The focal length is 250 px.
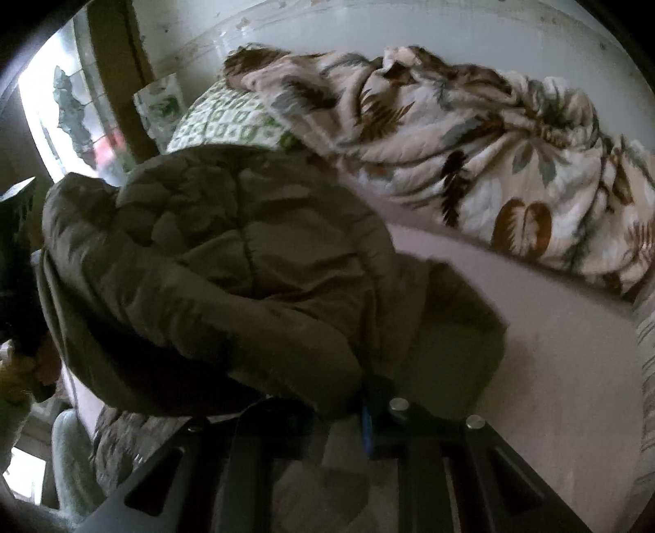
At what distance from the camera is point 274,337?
0.245 ft

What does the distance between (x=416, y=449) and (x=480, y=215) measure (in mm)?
430

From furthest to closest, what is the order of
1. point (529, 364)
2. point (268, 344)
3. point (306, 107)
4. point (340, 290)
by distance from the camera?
point (306, 107)
point (529, 364)
point (340, 290)
point (268, 344)

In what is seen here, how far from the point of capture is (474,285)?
0.367 meters

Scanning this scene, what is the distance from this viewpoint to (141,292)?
6.5 centimetres

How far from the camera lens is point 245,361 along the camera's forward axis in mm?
72

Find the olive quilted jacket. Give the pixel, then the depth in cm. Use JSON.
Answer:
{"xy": [229, 263], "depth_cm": 8.6}

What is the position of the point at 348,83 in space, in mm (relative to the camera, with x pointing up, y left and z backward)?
(412, -35, -386)

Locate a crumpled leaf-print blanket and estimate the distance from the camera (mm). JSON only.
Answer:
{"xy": [470, 164], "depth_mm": 340}

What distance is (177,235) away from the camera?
0.085 meters

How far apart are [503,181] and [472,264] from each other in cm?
16.1

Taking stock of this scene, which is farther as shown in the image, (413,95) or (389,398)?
(413,95)

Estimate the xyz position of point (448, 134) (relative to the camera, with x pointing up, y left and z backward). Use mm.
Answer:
(260, -200, -337)

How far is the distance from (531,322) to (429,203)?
0.274m

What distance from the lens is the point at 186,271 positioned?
7.4 cm

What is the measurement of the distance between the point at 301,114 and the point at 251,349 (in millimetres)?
454

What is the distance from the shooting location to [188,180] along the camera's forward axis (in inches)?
3.69

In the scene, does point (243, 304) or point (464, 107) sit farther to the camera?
point (464, 107)

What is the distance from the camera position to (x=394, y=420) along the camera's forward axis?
0.222 ft
